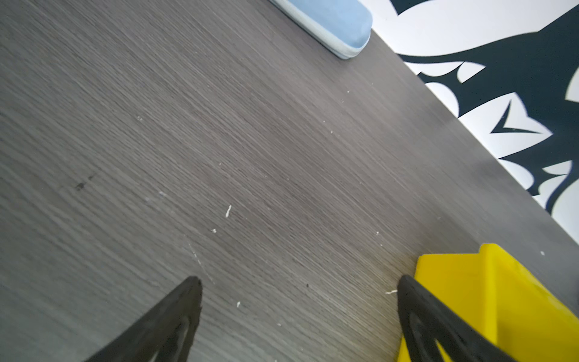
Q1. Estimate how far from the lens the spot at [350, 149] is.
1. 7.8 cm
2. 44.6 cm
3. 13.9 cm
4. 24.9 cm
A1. 4

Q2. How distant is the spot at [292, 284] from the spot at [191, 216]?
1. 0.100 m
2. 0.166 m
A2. 1

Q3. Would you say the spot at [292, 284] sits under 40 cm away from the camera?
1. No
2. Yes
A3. 2

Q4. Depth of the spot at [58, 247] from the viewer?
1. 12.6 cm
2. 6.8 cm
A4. 1

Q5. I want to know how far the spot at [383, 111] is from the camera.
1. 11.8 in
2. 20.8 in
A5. 1

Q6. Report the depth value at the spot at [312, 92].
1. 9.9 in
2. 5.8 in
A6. 1

